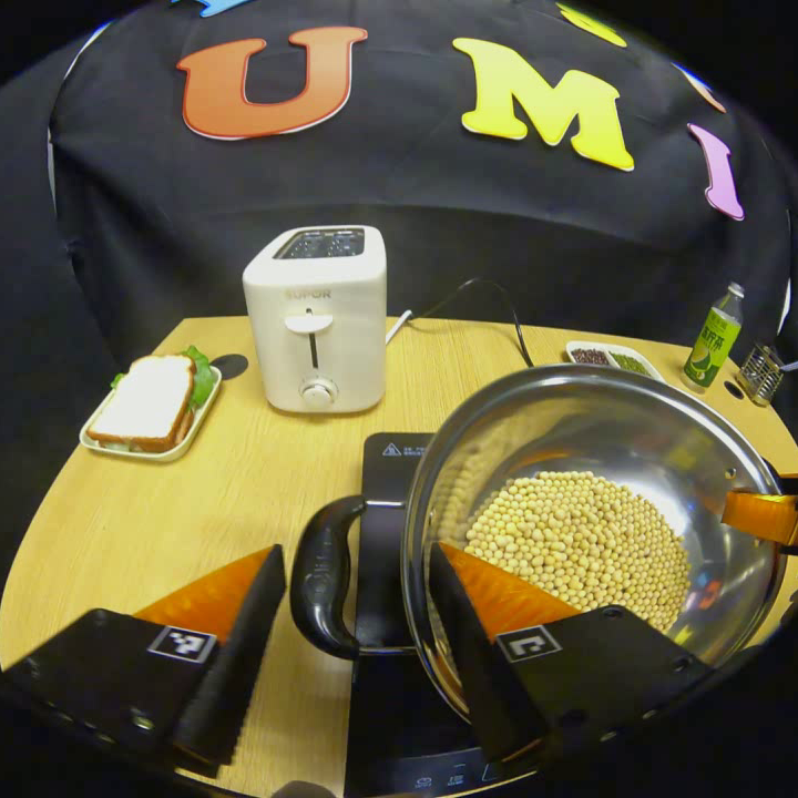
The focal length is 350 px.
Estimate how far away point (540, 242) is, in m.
0.497
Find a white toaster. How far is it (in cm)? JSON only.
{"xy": [316, 275], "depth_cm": 25.5}
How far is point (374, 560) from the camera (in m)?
0.194
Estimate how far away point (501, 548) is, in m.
0.180
